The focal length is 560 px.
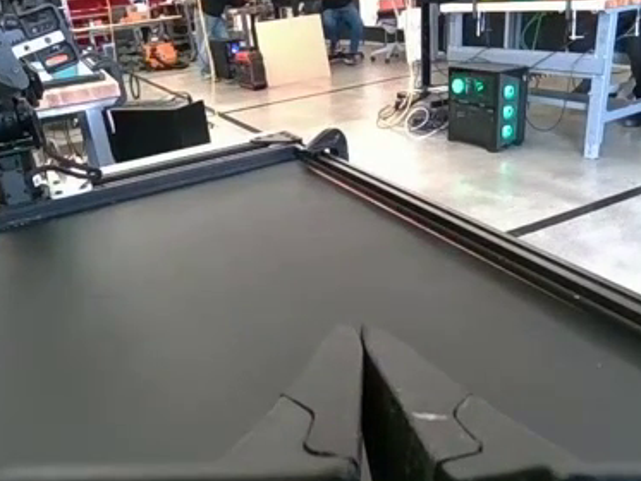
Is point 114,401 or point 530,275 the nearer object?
point 114,401

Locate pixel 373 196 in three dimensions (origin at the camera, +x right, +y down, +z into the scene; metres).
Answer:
(0.057, -0.047, 0.613)

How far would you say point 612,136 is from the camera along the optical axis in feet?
10.862

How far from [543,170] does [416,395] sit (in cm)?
308.4

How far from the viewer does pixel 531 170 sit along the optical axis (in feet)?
9.646

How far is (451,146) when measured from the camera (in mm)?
3435

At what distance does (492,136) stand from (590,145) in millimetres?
523

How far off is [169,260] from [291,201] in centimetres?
16.6

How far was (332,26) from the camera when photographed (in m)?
5.385

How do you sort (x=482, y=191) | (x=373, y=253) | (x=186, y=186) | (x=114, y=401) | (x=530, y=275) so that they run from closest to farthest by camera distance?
(x=114, y=401)
(x=530, y=275)
(x=373, y=253)
(x=186, y=186)
(x=482, y=191)

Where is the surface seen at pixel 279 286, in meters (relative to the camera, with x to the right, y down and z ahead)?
(-0.035, 0.038, 0.465)

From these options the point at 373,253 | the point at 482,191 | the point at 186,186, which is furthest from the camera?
the point at 482,191

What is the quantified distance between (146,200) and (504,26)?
3.265 meters

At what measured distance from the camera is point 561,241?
222.3 centimetres

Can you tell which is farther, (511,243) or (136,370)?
(511,243)

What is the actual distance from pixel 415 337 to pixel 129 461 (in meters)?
0.195

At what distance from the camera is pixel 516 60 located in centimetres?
331.2

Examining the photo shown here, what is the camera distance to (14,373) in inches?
15.17

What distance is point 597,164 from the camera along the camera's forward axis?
2.941m

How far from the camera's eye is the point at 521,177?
288.2 centimetres

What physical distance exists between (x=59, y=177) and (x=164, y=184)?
0.140m

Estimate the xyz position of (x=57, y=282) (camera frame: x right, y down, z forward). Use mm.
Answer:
(-243, 39, 510)

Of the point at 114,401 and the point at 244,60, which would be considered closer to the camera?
the point at 114,401
